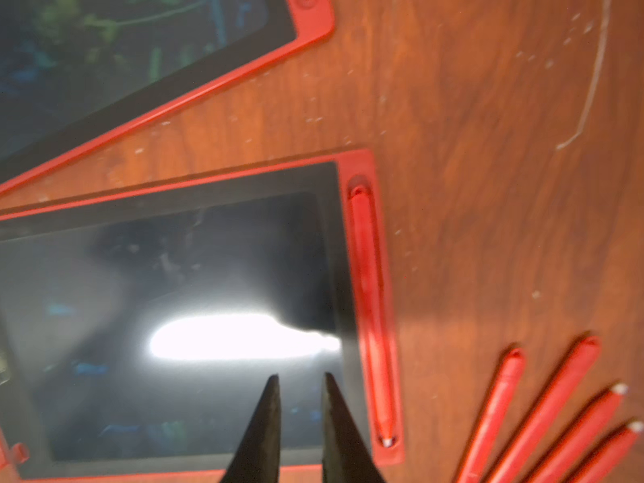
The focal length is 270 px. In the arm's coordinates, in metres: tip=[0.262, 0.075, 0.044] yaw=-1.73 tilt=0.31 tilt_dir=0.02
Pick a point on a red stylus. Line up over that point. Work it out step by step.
Red stylus: pixel (513, 363)
Where the gripper would land: (311, 340)
Error right in the picture: about 0.091 m
Error up in the picture: about -0.006 m
Picture right, in the arm's axes = (cos(yaw), sin(yaw)) = (cos(-1.73), sin(-1.73)) = (-0.159, -0.987)
Picture up, in the arm's axes = (-sin(yaw), cos(yaw)) = (0.987, -0.159)
Move = error right * picture right + error up * picture up = 0.091 * (-0.159, -0.987) + (-0.006) * (0.987, -0.159) = (-0.020, -0.089) m
New position = tip + move = (0.262, 0.075) + (-0.020, -0.089) = (0.242, -0.014) m
Length of the move = sqrt((-0.020)^2 + (-0.089)^2) = 0.091 m
Lined up already (within 0.02 m)? 0.091 >= 0.02, so no
